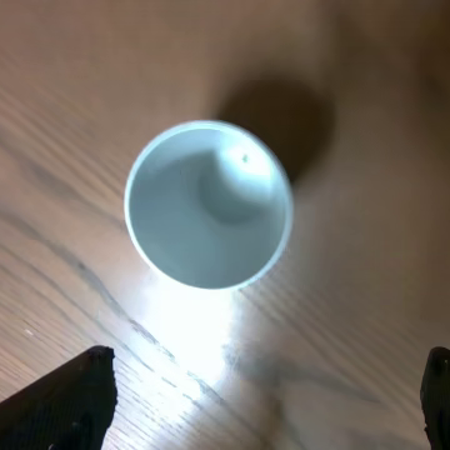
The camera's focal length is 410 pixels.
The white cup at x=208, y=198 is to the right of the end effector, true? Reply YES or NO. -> NO
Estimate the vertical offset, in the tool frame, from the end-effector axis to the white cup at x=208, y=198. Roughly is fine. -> Go 3 cm down.
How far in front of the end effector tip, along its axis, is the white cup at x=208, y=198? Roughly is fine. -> 17 cm or so.
